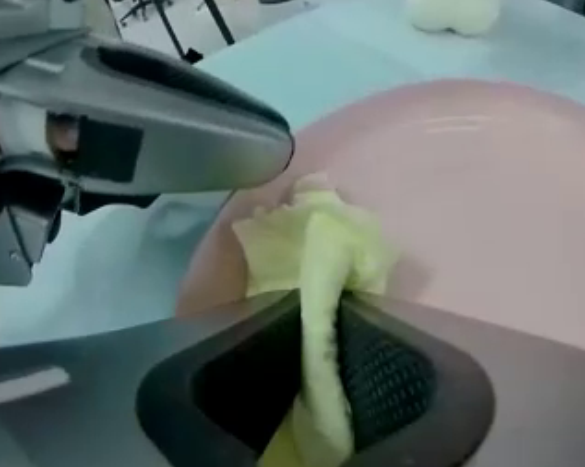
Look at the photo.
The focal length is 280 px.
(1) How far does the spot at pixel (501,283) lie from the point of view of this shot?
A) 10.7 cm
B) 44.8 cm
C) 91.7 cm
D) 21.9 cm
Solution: A
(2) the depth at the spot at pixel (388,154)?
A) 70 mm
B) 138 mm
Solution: B
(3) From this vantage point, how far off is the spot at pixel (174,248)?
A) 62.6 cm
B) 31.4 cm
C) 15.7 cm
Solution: C
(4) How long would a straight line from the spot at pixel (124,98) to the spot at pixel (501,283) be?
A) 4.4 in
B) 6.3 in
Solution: B
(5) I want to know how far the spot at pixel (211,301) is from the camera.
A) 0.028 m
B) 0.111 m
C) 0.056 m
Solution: B
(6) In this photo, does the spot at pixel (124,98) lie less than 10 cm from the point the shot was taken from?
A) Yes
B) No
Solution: A
